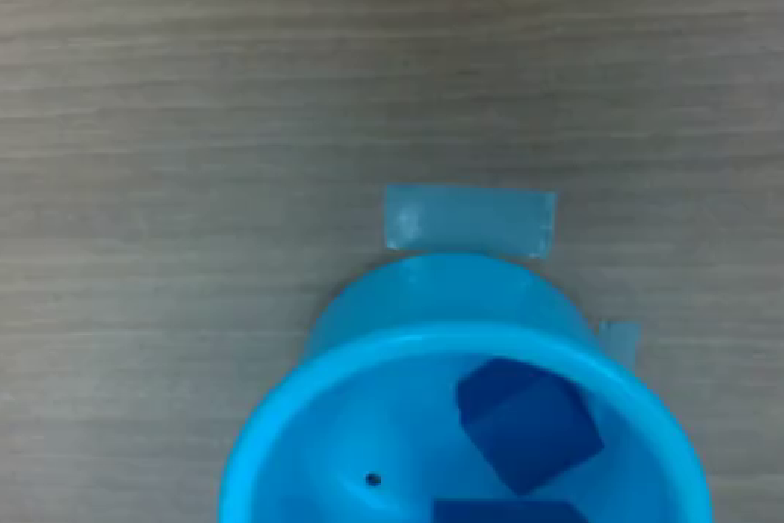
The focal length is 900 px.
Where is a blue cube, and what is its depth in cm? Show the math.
Pixel: (526, 417)
Endpoints: (492, 361), (558, 473)
Size in pixels = √((558 − 492)² + (473 − 361)²) = 130 px
True size ≈ 3.4 cm
Distance from the camera = focal length × true size / size in pixels = 900 × 3.4 / 130 = 23.5 cm
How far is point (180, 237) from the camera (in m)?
0.247
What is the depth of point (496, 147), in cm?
22.9
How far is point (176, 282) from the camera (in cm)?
25.2
